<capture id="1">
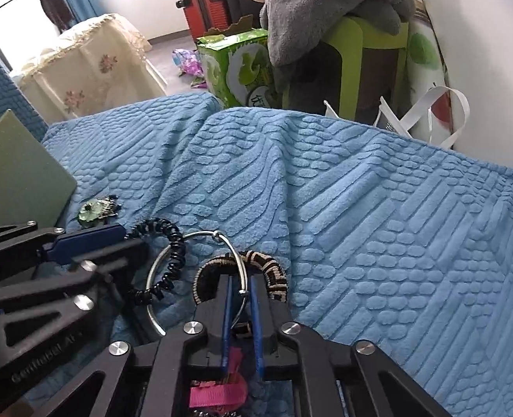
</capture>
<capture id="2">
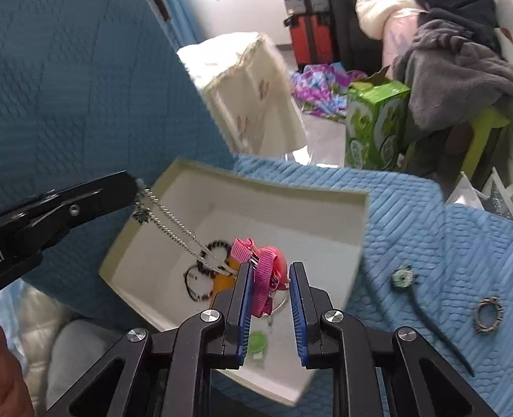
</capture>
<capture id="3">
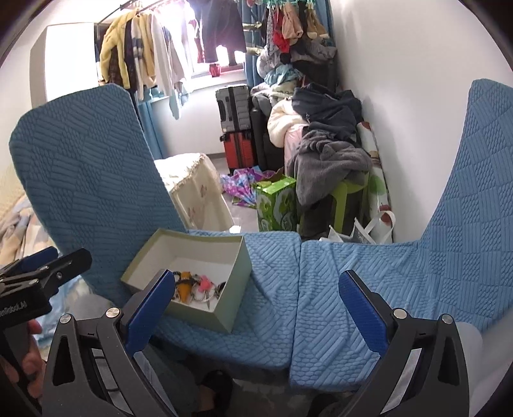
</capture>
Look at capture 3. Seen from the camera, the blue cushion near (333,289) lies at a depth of 388 mm.
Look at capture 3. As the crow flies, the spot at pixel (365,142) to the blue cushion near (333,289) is 790 mm.
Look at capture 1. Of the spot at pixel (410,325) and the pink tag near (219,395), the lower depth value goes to the pink tag near (219,395).
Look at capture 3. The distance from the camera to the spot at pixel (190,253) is 493 mm.
